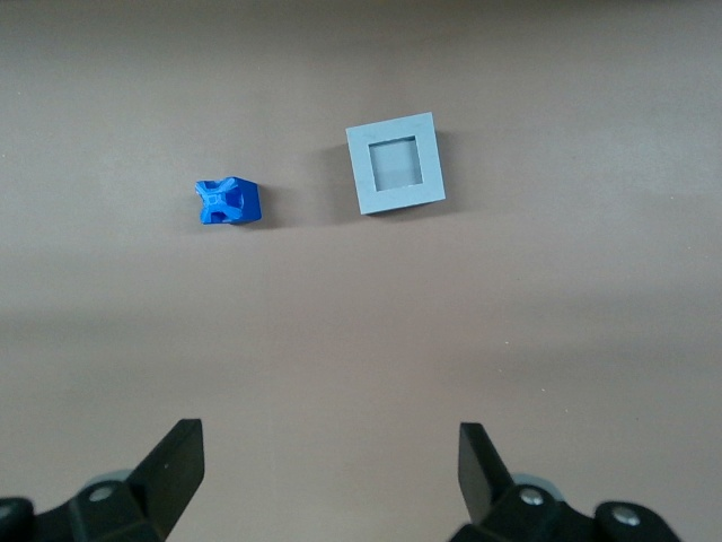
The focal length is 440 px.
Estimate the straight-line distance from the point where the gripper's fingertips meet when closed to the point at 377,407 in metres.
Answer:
0.43

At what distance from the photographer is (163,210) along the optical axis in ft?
1.79

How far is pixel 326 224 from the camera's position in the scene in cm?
54.2

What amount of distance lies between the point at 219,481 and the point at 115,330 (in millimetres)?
245

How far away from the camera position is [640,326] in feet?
1.78

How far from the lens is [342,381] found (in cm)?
56.3

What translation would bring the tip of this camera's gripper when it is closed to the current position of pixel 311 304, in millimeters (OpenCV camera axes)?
(-59, -12, 398)

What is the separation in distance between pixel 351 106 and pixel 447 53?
130 mm

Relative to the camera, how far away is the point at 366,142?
45.3cm

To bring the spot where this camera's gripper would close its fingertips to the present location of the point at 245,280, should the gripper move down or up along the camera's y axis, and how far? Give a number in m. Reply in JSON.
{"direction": "up", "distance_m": 0.042}

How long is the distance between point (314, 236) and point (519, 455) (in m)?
0.39

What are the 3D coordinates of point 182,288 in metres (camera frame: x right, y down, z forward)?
(-0.236, 0.022, 0.556)

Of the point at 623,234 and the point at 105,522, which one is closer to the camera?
the point at 105,522

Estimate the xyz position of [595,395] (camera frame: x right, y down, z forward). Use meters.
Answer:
(0.294, 0.159, 0.554)

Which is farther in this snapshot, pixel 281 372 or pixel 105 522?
pixel 281 372

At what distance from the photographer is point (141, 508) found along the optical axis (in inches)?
4.09

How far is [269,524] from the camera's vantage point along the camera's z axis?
1.931ft

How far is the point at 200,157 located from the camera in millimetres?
537

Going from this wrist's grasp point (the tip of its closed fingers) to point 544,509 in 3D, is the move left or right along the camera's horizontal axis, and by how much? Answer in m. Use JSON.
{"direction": "right", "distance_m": 0.047}

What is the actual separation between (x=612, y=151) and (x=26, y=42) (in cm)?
72.5

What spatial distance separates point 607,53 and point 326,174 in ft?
1.19

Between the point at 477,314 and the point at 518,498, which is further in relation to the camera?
the point at 477,314

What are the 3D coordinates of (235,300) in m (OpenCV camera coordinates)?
(-0.167, 0.037, 0.556)

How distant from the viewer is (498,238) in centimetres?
53.7

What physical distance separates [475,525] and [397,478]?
0.54 meters
